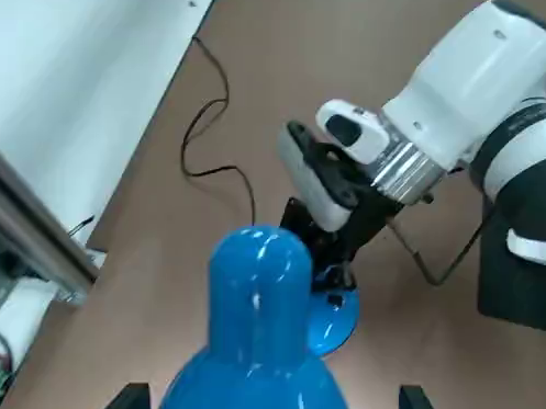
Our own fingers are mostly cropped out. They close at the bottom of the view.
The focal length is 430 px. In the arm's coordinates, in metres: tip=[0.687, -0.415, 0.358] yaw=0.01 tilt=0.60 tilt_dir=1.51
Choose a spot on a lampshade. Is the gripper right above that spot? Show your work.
Lampshade: pixel (254, 390)
Going straight down, the gripper lands at: (277, 391)
Error right in the picture ≈ -0.008 m
Error up in the picture ≈ -0.001 m
Picture right, in the arm's axes = (cos(yaw), sin(yaw)) = (cos(0.01), sin(0.01)) = (1.000, 0.010)
Picture up, in the arm's axes = (-sin(yaw), cos(yaw)) = (-0.010, 1.000)
Move = error right · picture right + error up · picture up = -0.008 · (1.000, 0.010) + (-0.001) · (-0.010, 1.000) = (-0.008, -0.001) m
Target = tip + move = (0.687, -0.415) + (-0.008, -0.001) = (0.679, -0.416) m
Length of the move = √((-0.008)² + (-0.001)²) = 0.008 m
Lined up (within 0.02 m)? 0.008 < 0.02, so yes
